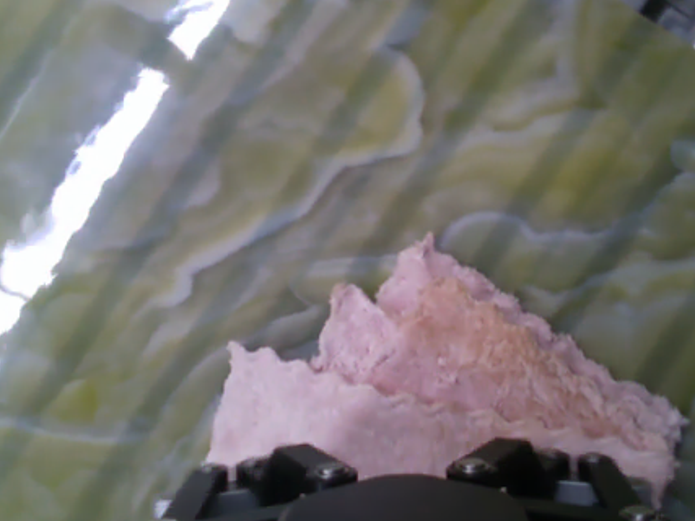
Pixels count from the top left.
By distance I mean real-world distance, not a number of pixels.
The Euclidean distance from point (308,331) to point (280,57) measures 0.111 m.
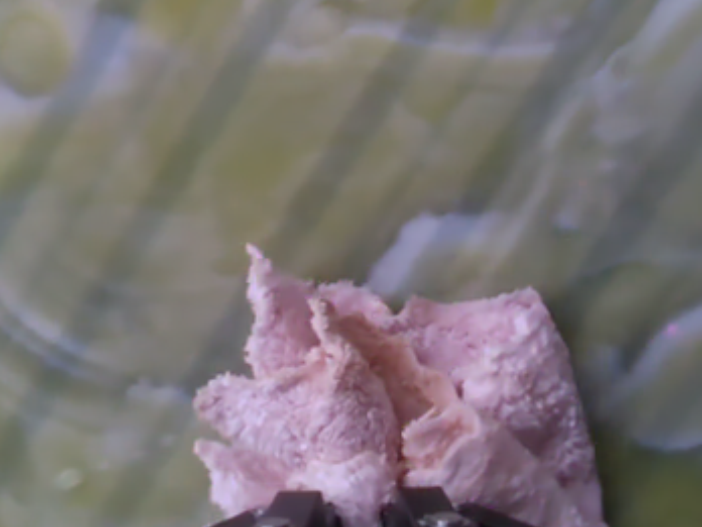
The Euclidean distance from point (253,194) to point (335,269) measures 0.034 m.
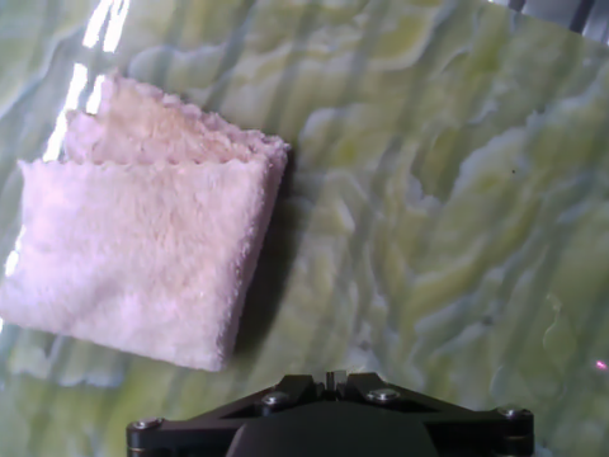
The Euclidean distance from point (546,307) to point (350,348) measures 0.129 m.
